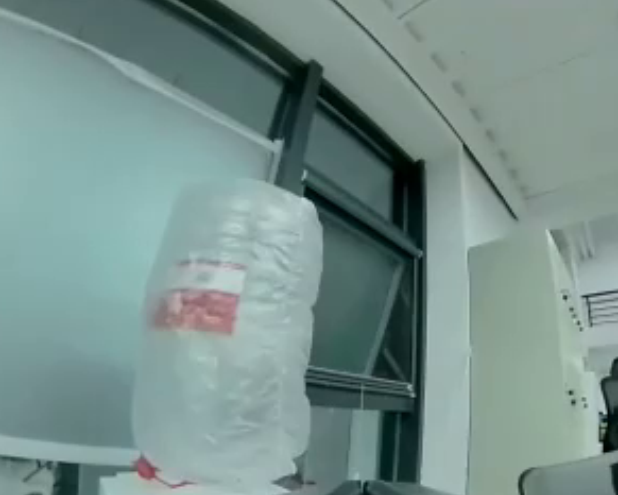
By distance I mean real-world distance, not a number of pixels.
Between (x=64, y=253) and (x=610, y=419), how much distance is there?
3.631m

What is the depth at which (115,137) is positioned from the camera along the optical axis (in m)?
1.069

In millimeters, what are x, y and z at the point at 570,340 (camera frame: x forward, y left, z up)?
(1250, -1313, -414)

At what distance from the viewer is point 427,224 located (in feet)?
6.556

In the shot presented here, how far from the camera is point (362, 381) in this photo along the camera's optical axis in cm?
130.4

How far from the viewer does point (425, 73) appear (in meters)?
1.886

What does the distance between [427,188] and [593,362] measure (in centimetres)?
685.4

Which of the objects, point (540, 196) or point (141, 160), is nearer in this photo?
point (141, 160)

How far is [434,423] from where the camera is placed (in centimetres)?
137.5

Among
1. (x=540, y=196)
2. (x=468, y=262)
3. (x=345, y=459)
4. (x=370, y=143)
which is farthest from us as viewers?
(x=540, y=196)

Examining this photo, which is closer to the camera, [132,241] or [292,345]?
[292,345]

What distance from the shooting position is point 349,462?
145.7 cm

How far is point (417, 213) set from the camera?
2080 millimetres

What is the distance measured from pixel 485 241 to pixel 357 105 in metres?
1.192

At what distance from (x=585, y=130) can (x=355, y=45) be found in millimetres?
1884

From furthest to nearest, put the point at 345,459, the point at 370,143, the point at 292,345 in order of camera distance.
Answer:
the point at 370,143 → the point at 345,459 → the point at 292,345

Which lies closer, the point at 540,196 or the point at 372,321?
the point at 372,321

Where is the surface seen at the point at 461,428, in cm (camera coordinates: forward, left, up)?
(125.5, -72.8, -84.8)

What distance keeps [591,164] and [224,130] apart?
288.4cm

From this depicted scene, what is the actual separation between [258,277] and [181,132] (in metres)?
0.990

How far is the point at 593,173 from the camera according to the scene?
2268 mm

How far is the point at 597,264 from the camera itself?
585.5cm

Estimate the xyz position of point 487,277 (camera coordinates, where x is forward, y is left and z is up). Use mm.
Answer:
(1519, -925, -125)
